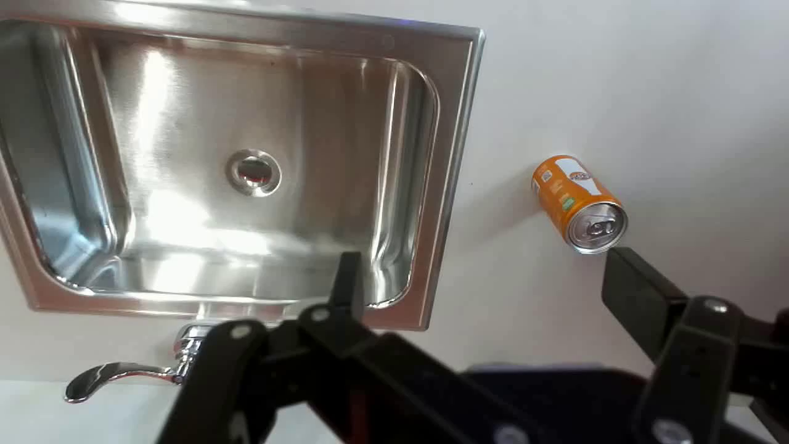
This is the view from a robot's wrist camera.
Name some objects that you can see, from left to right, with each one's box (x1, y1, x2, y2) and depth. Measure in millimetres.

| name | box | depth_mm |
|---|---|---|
| stainless steel sink | [0, 0, 483, 329] | 548 |
| chrome faucet | [65, 324, 213, 403] | 556 |
| orange soda can | [531, 155, 628, 254] | 391 |

